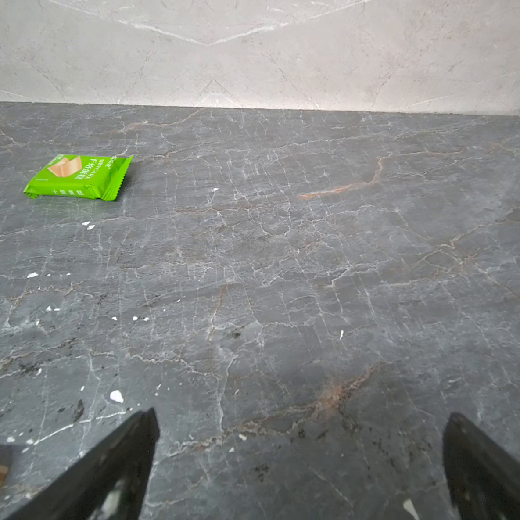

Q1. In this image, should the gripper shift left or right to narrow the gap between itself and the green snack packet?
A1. left

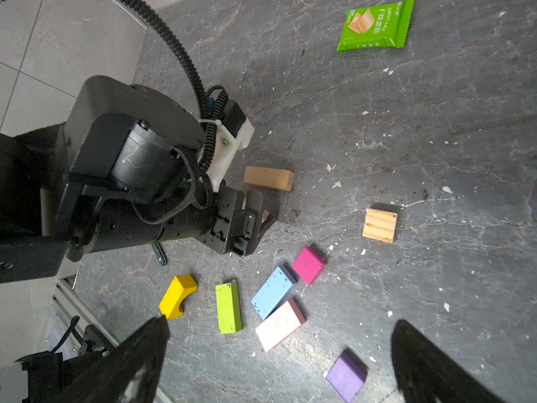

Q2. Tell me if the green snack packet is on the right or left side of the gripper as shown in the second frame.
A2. right

